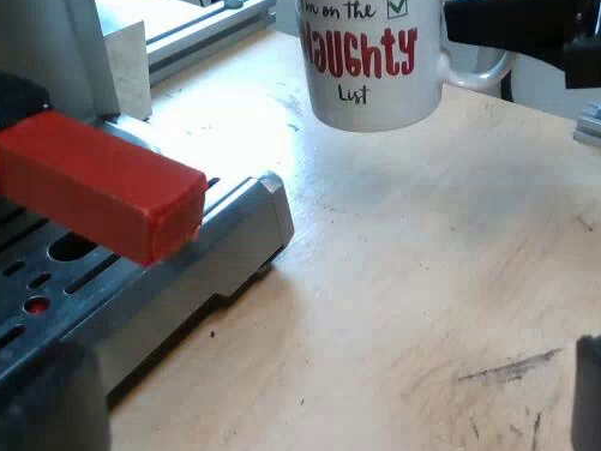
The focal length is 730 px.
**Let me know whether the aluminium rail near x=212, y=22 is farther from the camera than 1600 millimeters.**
No

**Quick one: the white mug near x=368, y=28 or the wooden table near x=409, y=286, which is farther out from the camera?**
The wooden table

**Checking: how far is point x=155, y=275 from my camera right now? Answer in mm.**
346 millimeters

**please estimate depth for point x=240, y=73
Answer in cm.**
65.5 centimeters

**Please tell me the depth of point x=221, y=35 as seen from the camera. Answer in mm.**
686 millimeters

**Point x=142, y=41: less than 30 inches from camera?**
Yes

